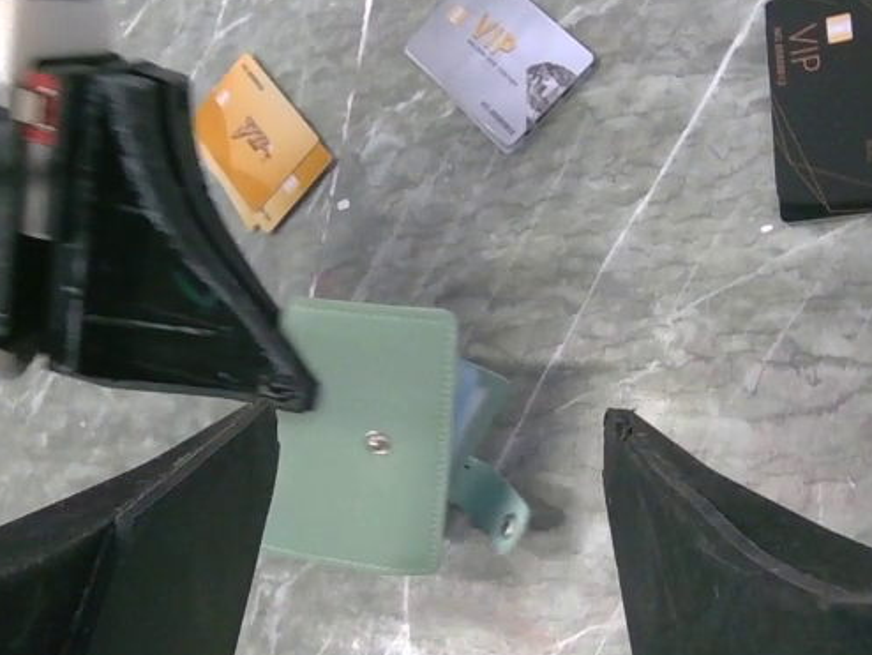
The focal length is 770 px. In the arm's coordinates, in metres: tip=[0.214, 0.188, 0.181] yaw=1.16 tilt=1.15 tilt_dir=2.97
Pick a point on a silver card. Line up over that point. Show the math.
Silver card: pixel (495, 50)
Spot straight below the gripper: (658, 460)
Error right in the picture ≈ -0.063 m
Error up in the picture ≈ 0.190 m
Picture right, in the arm's axes = (cos(yaw), sin(yaw)) = (cos(1.16), sin(1.16)) = (0.399, 0.917)
Picture up, in the arm's axes = (-sin(yaw), cos(yaw)) = (-0.917, 0.399)
Move = error right × picture right + error up × picture up = -0.063 × (0.399, 0.917) + 0.190 × (-0.917, 0.399) = (-0.199, 0.018) m
Goal = tip + move = (0.214, 0.188) + (-0.199, 0.018) = (0.015, 0.206) m
Length of the move = √((-0.199)² + 0.018²) = 0.200 m
Lined up to begin with (within 0.02 m)? 0.200 ≥ 0.02, so no
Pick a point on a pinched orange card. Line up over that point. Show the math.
Pinched orange card: pixel (265, 156)
Spot straight below the gripper: (658, 460)
Error right in the picture ≈ -0.199 m
Error up in the picture ≈ 0.166 m
Picture right, in the arm's axes = (cos(yaw), sin(yaw)) = (cos(1.16), sin(1.16)) = (0.399, 0.917)
Picture up, in the arm's axes = (-sin(yaw), cos(yaw)) = (-0.917, 0.399)
Move = error right × picture right + error up × picture up = -0.199 × (0.399, 0.917) + 0.166 × (-0.917, 0.399) = (-0.232, -0.116) m
Goal = tip + move = (0.214, 0.188) + (-0.232, -0.116) = (-0.018, 0.072) m
Length of the move = √((-0.232)² + (-0.116)²) = 0.259 m
Lined up to begin with (within 0.02 m)? 0.259 ≥ 0.02, so no
